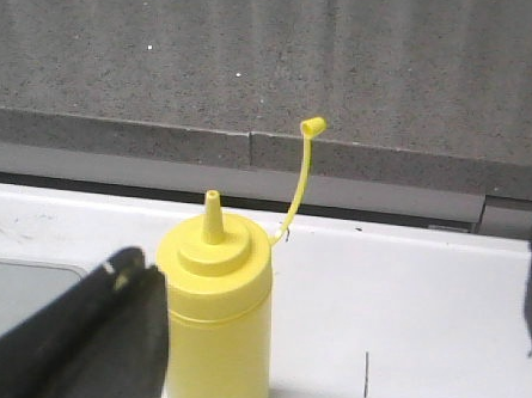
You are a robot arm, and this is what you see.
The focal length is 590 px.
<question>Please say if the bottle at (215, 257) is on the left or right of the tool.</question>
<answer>left</answer>
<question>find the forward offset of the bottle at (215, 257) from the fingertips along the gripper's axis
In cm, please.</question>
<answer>15.2 cm</answer>
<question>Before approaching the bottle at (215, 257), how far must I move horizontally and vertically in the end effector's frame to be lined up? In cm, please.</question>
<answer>6.1 cm left, then 9.3 cm down</answer>
